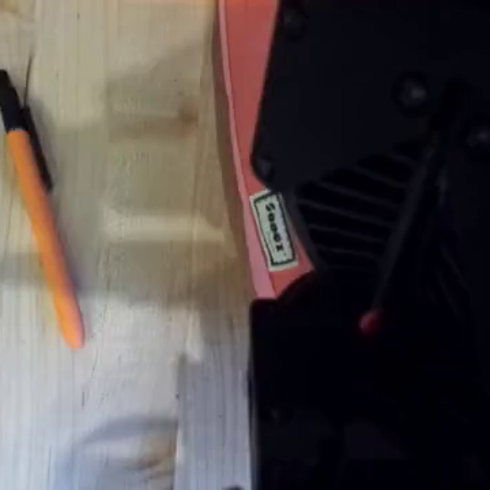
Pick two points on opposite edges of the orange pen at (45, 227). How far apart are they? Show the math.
Physical size ≈ 14.6 cm
Opposite edges: (1, 71), (79, 348)
Size in the image = √((79 - 1)² + (348 - 71)²) = 288 px
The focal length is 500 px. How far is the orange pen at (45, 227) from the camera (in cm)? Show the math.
Depth = focal length × physical size / size in the image = 500 × 14.6 / 288 = 25.3 cm
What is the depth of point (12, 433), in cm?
24.1
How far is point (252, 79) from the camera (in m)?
0.227
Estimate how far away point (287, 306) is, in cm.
12.5
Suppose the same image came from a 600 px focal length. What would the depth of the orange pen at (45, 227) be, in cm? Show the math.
Depth = focal length × physical size / size in the image = 600 × 14.6 / 288 = 30.4 cm
